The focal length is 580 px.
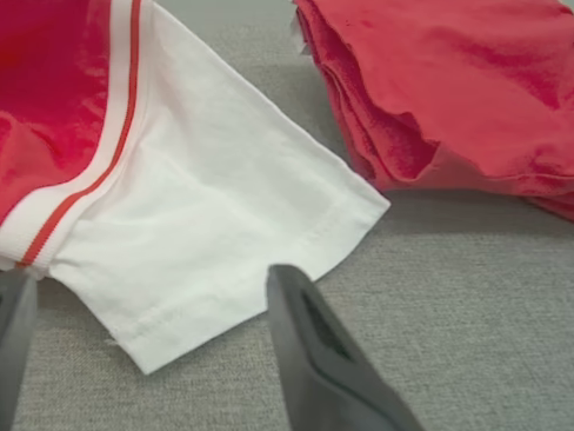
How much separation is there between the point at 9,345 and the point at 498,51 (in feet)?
0.932

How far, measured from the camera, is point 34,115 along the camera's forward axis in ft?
0.756

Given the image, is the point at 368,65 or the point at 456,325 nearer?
the point at 456,325

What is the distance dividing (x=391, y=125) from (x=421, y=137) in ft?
0.053

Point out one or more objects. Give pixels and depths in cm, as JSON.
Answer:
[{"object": "folded garment", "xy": [472, 87], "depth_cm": 28.6}]

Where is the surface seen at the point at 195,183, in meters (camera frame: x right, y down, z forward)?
(-0.035, -0.013, 0.230)

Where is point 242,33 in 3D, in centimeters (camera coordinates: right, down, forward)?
(-3.0, -12.2, 40.2)

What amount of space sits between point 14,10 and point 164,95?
2.67 inches

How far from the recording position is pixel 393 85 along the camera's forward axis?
26.2 centimetres

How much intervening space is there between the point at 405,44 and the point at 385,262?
10.5 cm

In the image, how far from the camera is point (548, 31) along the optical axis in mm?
328

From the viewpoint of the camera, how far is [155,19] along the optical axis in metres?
0.232

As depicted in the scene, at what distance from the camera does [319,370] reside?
8.6 centimetres

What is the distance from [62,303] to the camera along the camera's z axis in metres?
0.192

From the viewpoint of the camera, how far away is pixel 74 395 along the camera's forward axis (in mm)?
169

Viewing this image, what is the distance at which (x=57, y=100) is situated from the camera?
0.231 meters

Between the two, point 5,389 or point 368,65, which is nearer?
point 5,389
